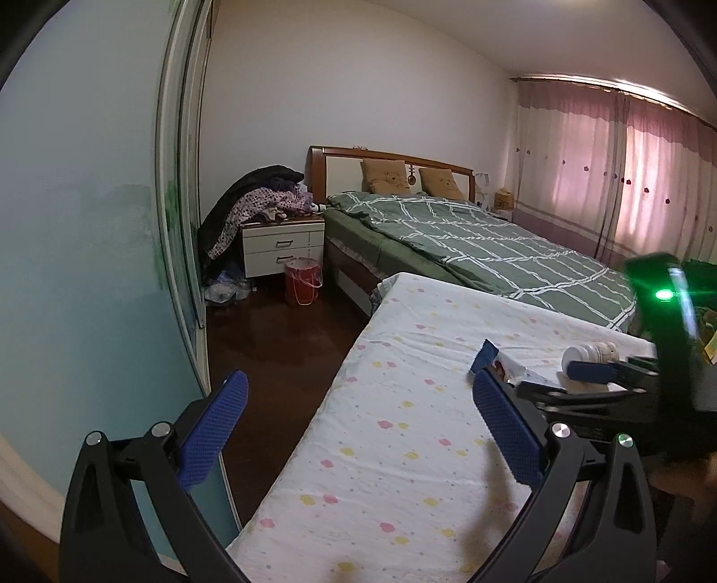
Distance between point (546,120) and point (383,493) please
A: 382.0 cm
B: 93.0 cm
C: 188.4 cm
A: 382.0 cm
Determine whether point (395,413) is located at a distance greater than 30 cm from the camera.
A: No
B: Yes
A: No
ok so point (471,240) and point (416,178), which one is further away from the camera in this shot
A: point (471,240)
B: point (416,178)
B: point (416,178)
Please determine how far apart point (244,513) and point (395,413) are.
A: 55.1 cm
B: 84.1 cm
B: 84.1 cm
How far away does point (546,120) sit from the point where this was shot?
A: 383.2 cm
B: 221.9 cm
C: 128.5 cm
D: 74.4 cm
B: 221.9 cm
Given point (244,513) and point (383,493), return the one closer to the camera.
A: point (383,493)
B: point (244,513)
A: point (383,493)
